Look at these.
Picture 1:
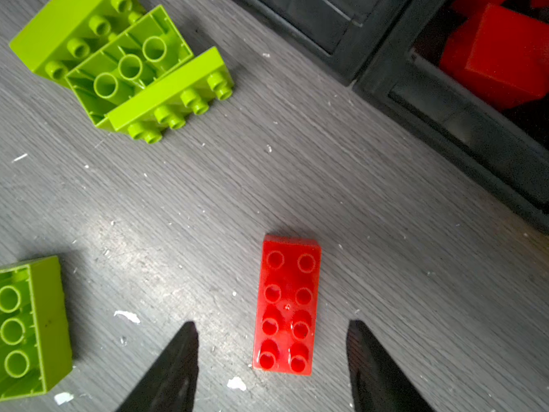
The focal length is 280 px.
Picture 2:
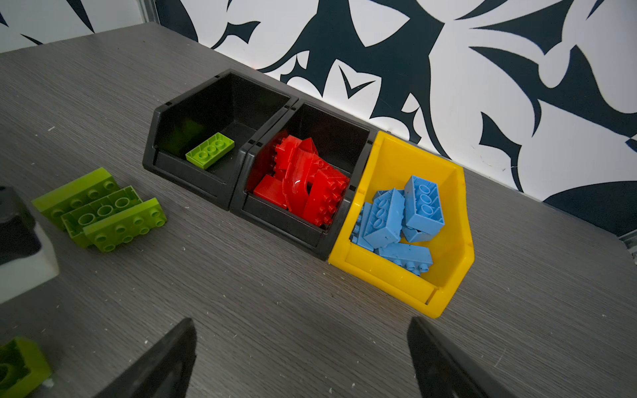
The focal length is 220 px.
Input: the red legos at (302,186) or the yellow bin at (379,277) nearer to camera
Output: The yellow bin
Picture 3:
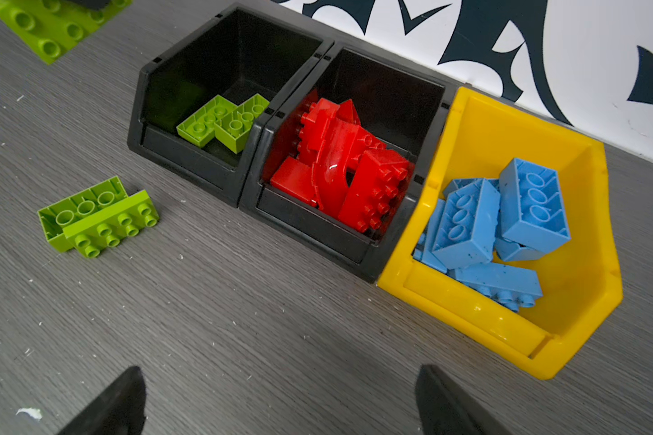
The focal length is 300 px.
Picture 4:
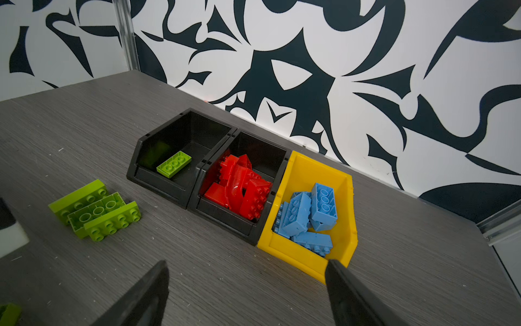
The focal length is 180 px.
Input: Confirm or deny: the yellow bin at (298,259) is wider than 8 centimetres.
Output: Yes
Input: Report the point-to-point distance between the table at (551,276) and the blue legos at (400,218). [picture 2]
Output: 27.4 centimetres
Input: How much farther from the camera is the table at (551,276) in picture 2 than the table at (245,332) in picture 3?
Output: 9.0 centimetres
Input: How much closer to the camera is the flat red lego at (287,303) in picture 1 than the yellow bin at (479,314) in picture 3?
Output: 5.3 centimetres
